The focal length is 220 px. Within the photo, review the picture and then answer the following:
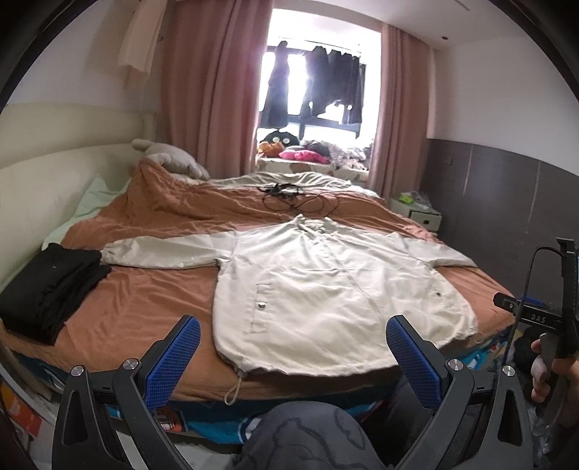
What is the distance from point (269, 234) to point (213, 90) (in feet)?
4.866

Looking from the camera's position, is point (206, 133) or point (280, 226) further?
point (206, 133)

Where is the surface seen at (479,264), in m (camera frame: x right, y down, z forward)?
(1.512, 0.102, 1.305)

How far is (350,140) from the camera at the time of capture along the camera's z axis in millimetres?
2657

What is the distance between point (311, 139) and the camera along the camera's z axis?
2.052m

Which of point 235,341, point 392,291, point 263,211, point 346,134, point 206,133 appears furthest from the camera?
point 346,134

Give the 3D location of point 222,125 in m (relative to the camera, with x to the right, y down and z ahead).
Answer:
(-0.555, -1.029, 1.548)

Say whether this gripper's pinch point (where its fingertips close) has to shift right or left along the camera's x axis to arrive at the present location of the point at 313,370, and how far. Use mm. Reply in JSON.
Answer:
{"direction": "right", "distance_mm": 30}

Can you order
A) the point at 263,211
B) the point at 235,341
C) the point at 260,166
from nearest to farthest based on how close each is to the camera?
the point at 235,341 → the point at 263,211 → the point at 260,166

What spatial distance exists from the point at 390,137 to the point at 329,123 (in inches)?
41.82

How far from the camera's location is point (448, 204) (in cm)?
165.8

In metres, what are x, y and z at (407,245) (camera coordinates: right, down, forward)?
(0.483, -0.025, 0.836)

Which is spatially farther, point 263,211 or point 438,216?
point 438,216

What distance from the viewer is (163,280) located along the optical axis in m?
0.499

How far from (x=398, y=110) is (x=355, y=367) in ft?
7.153

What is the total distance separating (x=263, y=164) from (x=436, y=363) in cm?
197.2

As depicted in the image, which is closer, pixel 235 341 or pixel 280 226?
pixel 235 341

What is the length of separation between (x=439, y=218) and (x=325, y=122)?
5.937 feet

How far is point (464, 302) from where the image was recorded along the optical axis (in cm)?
44.3

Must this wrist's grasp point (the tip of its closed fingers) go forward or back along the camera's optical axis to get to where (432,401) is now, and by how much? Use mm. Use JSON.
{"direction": "back", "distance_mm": 76}

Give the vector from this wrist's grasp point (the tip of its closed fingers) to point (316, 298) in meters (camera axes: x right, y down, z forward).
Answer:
(0.049, 0.056, 0.289)

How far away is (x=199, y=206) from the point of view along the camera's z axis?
965mm

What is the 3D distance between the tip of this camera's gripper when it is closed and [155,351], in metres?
0.080

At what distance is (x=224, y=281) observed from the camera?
423 mm

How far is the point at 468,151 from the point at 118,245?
7.956 feet

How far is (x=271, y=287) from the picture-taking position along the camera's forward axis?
43.9cm

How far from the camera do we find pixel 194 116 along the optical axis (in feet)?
4.853
